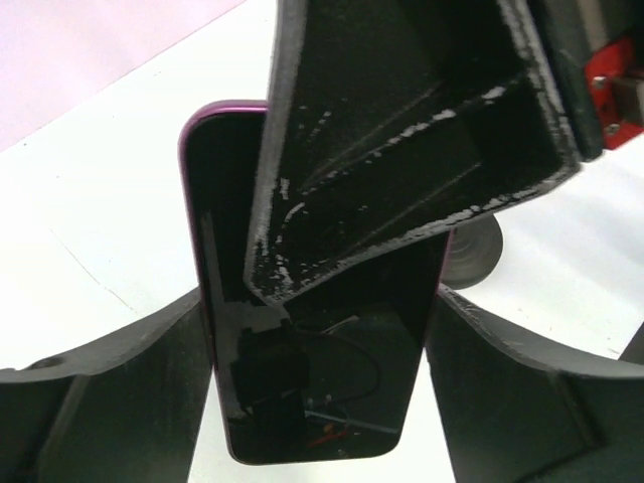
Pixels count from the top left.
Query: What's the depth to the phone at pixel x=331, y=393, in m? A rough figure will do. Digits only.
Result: 0.14
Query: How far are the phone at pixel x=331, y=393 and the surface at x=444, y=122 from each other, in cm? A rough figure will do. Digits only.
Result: 10
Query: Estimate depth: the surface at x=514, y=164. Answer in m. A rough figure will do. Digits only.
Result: 0.08
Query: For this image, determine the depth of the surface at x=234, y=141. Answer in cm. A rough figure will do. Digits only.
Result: 10
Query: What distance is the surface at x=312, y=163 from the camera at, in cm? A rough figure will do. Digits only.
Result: 9
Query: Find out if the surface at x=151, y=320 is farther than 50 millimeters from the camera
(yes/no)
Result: yes
